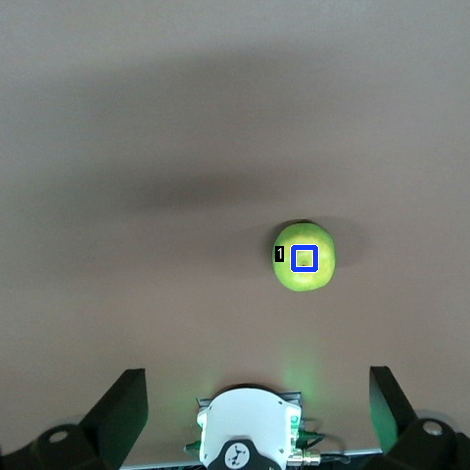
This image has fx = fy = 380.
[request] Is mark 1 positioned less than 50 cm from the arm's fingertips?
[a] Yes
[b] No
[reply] a
